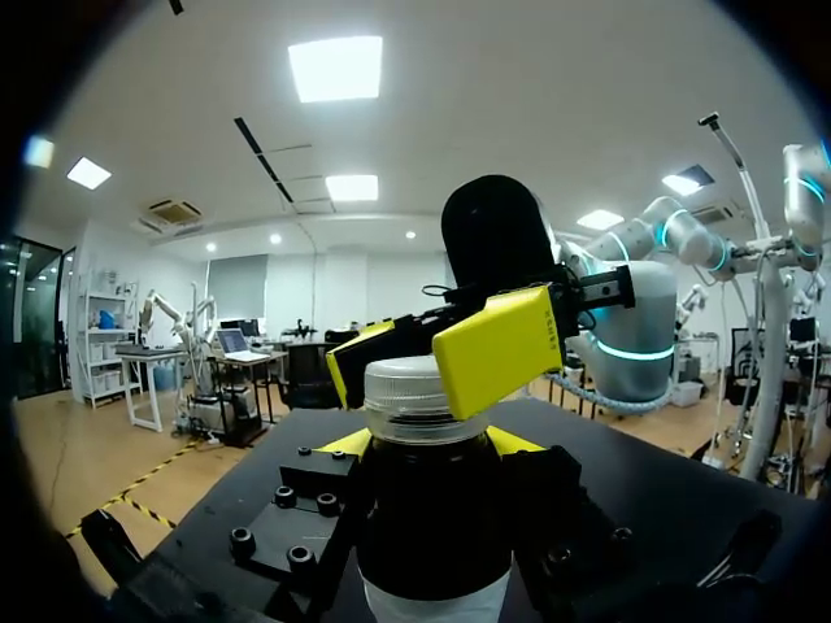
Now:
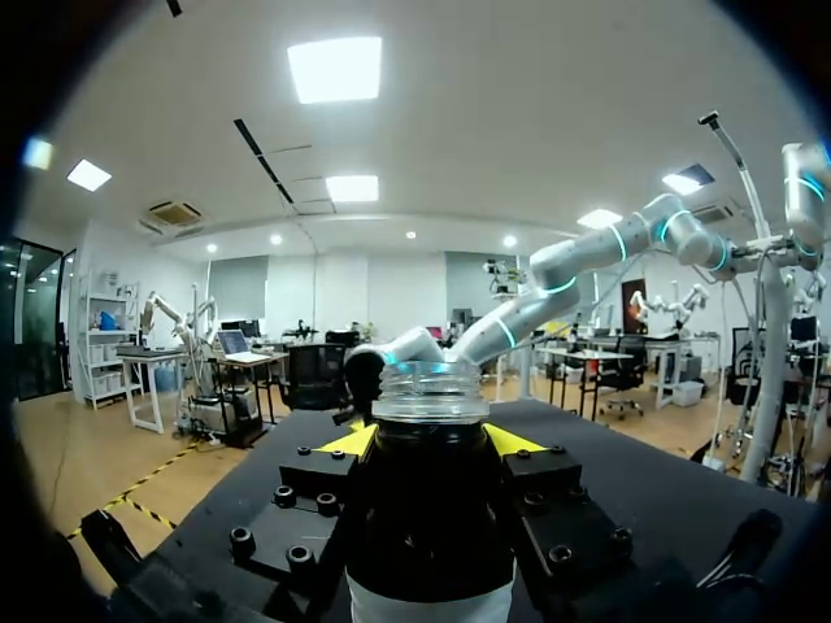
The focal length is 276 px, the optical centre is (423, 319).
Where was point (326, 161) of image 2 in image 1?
[326, 160]
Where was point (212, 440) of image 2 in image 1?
[211, 439]
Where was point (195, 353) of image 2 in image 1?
[194, 352]
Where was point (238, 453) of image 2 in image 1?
[237, 452]
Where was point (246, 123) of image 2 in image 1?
[246, 122]
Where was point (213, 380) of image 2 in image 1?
[212, 379]
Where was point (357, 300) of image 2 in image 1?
[357, 299]
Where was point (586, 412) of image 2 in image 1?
[585, 411]
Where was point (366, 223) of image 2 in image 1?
[366, 223]
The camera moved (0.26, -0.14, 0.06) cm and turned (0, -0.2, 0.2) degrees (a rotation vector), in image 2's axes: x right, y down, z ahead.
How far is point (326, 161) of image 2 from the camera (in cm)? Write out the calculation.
In image 1: (326, 160)
Lens distortion: too large to triangulate
Depth by eye: about 197.8 cm
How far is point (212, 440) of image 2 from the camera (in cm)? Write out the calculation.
In image 1: (211, 439)
Lens distortion: too large to triangulate
Depth by eye: about 165.5 cm
